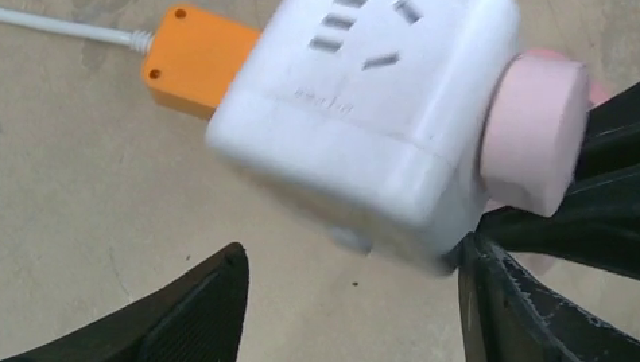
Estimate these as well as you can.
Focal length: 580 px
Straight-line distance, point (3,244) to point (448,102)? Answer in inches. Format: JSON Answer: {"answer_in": 10.6}
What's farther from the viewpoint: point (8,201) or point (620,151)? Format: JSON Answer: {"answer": "point (8,201)"}
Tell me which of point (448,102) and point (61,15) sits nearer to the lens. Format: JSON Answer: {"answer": "point (448,102)"}
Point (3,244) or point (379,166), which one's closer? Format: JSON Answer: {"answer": "point (379,166)"}
